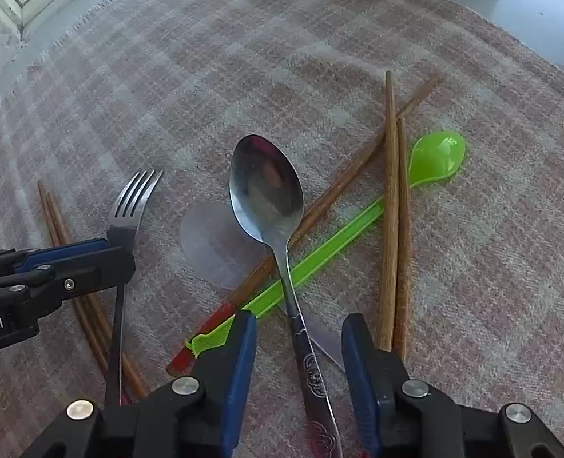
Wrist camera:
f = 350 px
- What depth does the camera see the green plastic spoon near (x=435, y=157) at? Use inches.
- Roughly 6.4 inches from the viewpoint.
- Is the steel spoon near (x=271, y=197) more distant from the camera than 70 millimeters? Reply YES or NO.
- YES.
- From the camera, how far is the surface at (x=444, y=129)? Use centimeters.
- It's 17.2 centimeters away.
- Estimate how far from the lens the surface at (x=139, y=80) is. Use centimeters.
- Maybe 23.5 centimeters.
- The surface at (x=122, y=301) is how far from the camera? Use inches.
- I'd say 6.9 inches.
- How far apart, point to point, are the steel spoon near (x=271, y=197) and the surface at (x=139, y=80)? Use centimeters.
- Estimated: 16.3 centimeters.
